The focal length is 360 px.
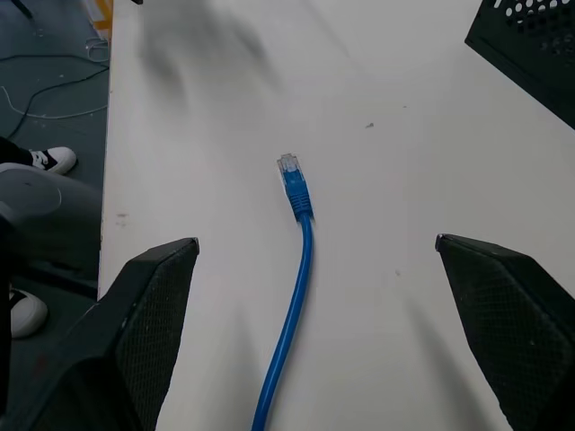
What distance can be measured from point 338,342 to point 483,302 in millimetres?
82

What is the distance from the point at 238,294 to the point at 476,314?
10.5cm

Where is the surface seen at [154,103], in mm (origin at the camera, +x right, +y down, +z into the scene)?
(-86, -76, 239)

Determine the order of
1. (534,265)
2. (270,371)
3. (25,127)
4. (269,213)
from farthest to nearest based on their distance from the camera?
(25,127), (269,213), (270,371), (534,265)

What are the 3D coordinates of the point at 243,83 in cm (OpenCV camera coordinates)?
(-2.8, -9.4, 25.0)

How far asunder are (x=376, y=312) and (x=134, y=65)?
24.2 centimetres

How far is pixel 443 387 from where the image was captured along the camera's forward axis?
0.458 feet

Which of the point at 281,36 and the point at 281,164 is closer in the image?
the point at 281,164

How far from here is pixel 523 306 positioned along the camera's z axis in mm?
67

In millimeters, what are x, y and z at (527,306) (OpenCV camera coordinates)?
(46, 17, 66)

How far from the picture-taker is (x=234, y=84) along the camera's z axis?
9.84 inches

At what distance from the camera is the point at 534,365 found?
64mm

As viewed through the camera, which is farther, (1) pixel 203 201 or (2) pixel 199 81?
(2) pixel 199 81

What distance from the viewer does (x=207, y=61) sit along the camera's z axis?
26.6 centimetres

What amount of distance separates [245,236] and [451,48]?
0.226 m

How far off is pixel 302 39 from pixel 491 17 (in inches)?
5.39

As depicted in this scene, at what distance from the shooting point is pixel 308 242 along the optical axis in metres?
0.173

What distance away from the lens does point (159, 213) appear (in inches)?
7.50

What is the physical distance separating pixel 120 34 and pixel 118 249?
203mm

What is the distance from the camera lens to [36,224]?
315mm

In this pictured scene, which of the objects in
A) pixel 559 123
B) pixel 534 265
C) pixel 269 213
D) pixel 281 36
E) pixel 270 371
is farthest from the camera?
pixel 281 36

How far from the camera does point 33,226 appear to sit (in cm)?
31.3

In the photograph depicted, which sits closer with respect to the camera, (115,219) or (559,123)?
(115,219)
